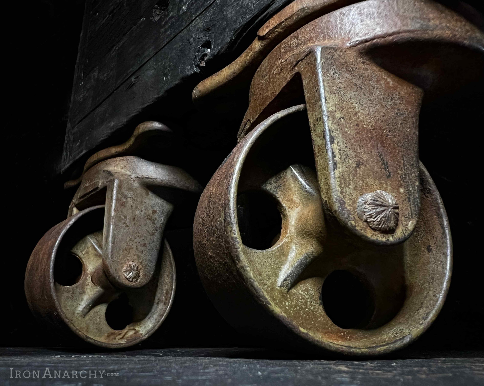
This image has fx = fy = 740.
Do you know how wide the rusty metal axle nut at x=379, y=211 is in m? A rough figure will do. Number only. 0.02
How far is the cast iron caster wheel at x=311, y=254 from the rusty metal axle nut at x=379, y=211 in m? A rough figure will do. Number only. 0.05
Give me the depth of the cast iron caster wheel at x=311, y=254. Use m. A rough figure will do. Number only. 0.39
